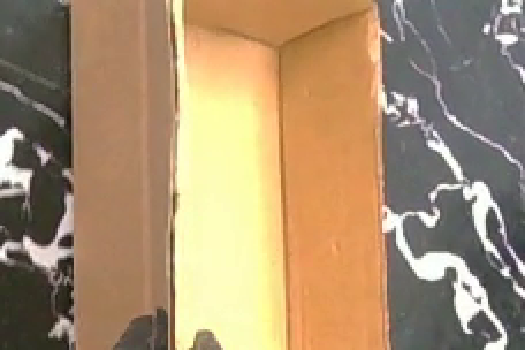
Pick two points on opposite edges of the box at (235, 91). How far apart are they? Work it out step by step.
Physical size ≈ 10.4 cm
Endpoints: (74, 98), (378, 85)
Size in the image = √((378 − 74)² + (98 − 85)²) = 304 px
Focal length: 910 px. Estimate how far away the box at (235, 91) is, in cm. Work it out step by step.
Depth = focal length × physical size ÷ size in the image = 910 × 10.4 ÷ 304 = 31.1 cm
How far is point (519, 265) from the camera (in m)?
0.43
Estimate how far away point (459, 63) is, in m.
0.42
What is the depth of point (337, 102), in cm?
32.0
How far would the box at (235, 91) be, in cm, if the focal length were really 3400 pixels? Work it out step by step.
Depth = focal length × physical size ÷ size in the image = 3400 × 10.4 ÷ 304 = 116.3 cm
